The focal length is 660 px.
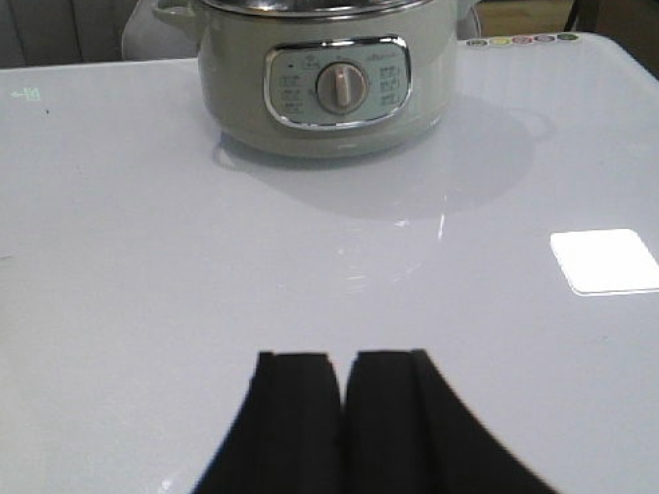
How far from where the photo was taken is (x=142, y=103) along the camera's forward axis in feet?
2.349

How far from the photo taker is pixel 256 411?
9.8cm

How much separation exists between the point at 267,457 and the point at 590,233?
460 mm

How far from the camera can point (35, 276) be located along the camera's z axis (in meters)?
0.489

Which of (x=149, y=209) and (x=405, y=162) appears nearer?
(x=149, y=209)

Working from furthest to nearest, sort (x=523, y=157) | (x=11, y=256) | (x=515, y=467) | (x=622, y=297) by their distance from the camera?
(x=523, y=157) → (x=11, y=256) → (x=622, y=297) → (x=515, y=467)

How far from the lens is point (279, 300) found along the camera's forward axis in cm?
45.2

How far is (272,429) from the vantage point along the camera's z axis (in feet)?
0.307

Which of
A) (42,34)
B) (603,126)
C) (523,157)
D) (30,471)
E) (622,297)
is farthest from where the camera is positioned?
(42,34)

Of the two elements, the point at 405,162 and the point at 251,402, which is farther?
the point at 405,162

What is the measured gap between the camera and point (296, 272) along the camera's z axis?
475mm

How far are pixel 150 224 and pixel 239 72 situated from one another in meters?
0.144

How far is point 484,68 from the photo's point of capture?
753 millimetres

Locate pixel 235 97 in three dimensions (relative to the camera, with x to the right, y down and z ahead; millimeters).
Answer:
(-81, -128, 559)

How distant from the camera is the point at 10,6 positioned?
1.377 meters

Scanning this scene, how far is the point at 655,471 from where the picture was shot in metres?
0.338

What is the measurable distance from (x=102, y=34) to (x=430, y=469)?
4.838 feet

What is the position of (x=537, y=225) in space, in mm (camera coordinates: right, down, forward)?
(161, -17, 508)

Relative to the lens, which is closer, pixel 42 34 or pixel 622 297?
pixel 622 297

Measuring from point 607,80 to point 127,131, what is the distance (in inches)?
20.18

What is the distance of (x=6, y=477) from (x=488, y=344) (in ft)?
0.916

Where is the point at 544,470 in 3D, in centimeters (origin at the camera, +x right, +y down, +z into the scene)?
(10.9, 11.3, 33.9)

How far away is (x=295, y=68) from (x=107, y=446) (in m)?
0.304
